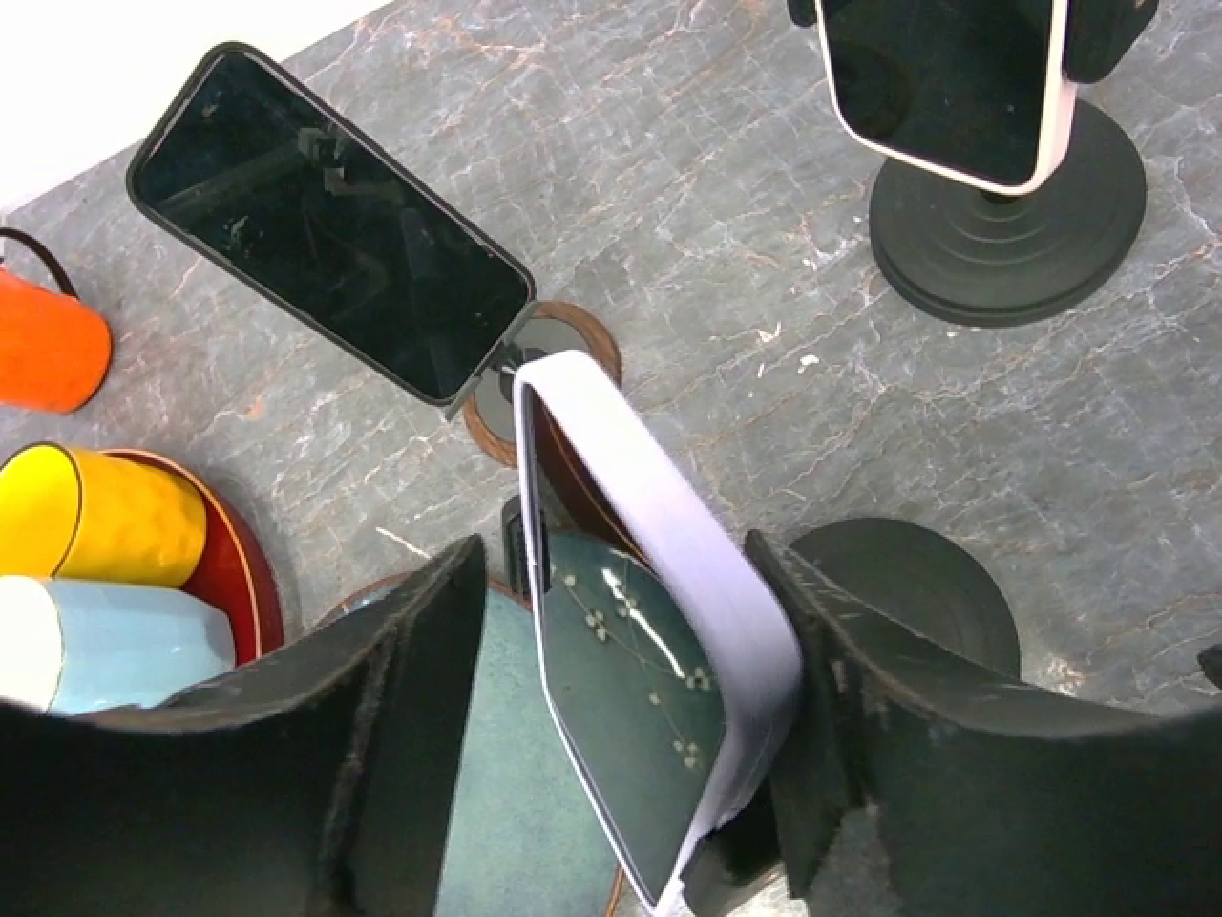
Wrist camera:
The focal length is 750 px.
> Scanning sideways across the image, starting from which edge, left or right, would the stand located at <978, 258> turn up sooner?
Right
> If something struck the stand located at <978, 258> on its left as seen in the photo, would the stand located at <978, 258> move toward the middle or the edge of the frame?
The edge
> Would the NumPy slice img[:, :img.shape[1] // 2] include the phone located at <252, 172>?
Yes
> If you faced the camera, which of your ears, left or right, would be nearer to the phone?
Right
